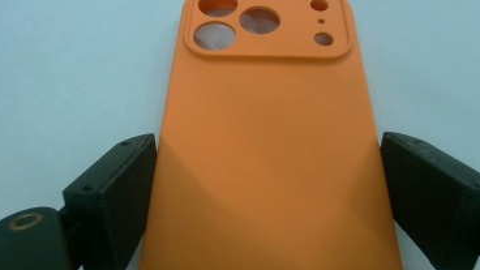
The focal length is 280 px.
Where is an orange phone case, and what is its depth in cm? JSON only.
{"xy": [269, 238], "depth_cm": 7.4}
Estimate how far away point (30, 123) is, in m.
0.11
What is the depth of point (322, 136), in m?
0.09
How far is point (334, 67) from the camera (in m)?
0.10
